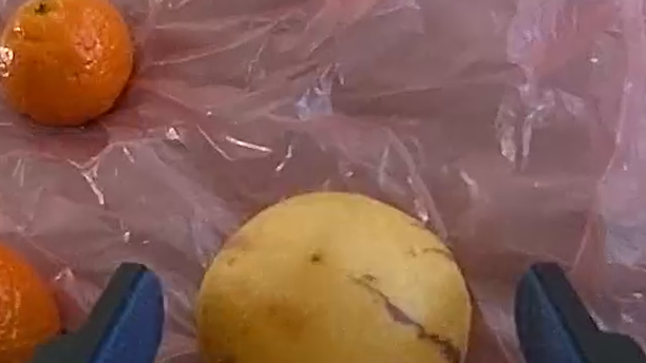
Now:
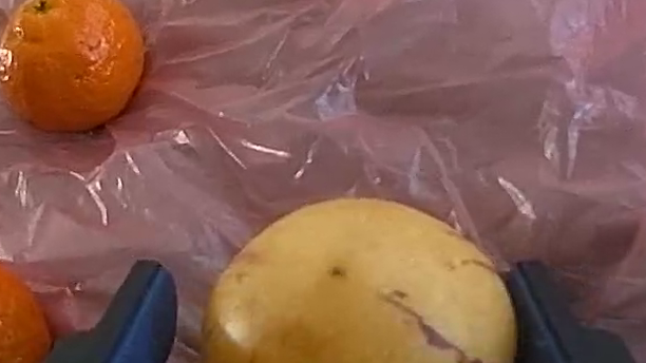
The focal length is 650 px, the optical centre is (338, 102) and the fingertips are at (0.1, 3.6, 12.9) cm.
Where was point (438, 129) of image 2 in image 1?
[406, 129]
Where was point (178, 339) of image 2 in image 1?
[172, 322]
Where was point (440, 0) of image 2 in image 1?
[408, 12]
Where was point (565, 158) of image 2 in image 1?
[519, 155]
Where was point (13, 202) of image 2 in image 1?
[10, 184]
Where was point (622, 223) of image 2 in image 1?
[567, 211]
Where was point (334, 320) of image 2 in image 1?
[313, 300]
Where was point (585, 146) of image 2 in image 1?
[536, 143]
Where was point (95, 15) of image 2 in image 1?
[91, 18]
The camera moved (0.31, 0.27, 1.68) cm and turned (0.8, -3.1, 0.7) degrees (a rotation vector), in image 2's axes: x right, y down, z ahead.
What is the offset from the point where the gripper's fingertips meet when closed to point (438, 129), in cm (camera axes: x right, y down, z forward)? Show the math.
Same point in image 1: (406, 129)
Lens distortion: small
Without the rotation = (406, 129) rotated by (-0.8, 3.1, -0.7) degrees = (442, 137)
Shift in y = 137 - 129 = 8 px, too small to triangulate
Depth ≈ 13.7 cm
Right of the camera = (x - centre x) * depth / focal length = (438 - 338) * 13.7 / 650 = 2.1 cm
Down from the camera = (y - centre y) * depth / focal length = (129 - 102) * 13.7 / 650 = 0.6 cm
From the fingertips = (right, down, depth) - fingertips = (2.1, 0.6, 13.7) - (0.1, 3.6, 12.9) = (2.0, -3.0, 0.8) cm
Between the fingers? no
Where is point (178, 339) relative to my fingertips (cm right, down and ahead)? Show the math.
Same point in image 1: (172, 322)
Lens distortion: significant, but it mostly cancels in the depth
Without the rotation = (172, 322) rotated by (-0.8, 3.1, -0.7) degrees = (211, 331)
Shift in x = 211 - 178 = 33 px
Pixels from centre = 211 - 338 = -127 px
Depth = (focal length * move right - pixels from centre * move ahead) / shift = (650 * 0.31 - (-127) * 1.68) / 33 = (201.5 - (-213.36)) / 33 = 414.86 / 33 = 12.6 cm
Right of the camera ≈ -3.3 cm
Down from the camera ≈ 4.9 cm
From the fingertips = (right, down, depth) - fingertips = (-3.3, 4.9, 12.6) - (0.1, 3.6, 12.9) = (-3.4, 1.3, -0.3) cm
Between the fingers? maybe
